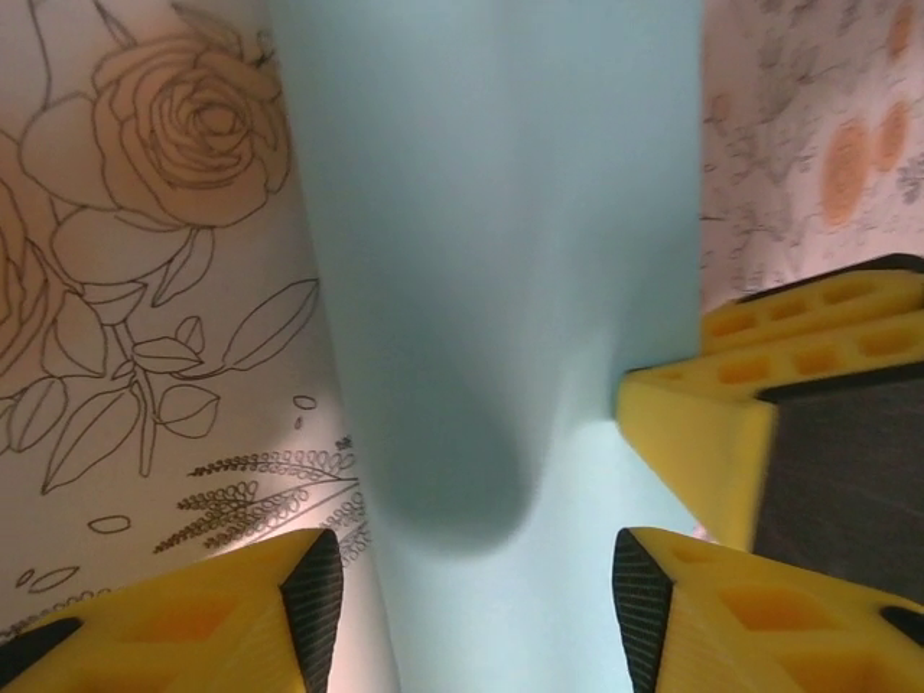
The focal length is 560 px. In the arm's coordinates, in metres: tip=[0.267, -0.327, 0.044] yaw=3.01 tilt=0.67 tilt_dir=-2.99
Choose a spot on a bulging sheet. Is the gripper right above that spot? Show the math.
Bulging sheet: pixel (491, 218)
Going straight down, the gripper lands at: (398, 490)
Gap right in the picture ≈ 0.018 m
Gap up in the picture ≈ 0.053 m
Picture right, in the arm's axes = (cos(yaw), sin(yaw)) = (cos(3.01), sin(3.01)) = (-0.991, 0.131)
Picture up, in the arm's axes = (-sin(yaw), cos(yaw)) = (-0.131, -0.991)
Move = gap right · picture right + gap up · picture up = 0.018 · (-0.991, 0.131) + 0.053 · (-0.131, -0.991) = (-0.025, -0.050) m
New position = tip + move = (0.267, -0.327) + (-0.025, -0.050) = (0.242, -0.377) m
Distance to move = √((-0.025)² + (-0.050)²) = 0.056 m
Lined up (within 0.02 m)? 0.056 ≥ 0.02, so no
